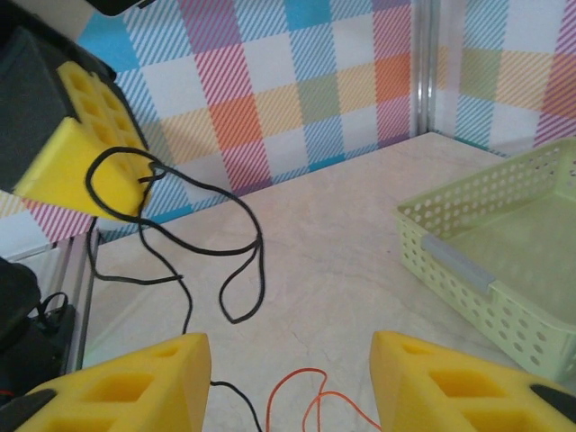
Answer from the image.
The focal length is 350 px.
How far ahead of the fingertips, along the approach axis, is the green basket at (489,238)?
A. 46 cm
B. 32 cm
B
I'm aiming for the green basket at (489,238): left or right from here?
A. left
B. right
B
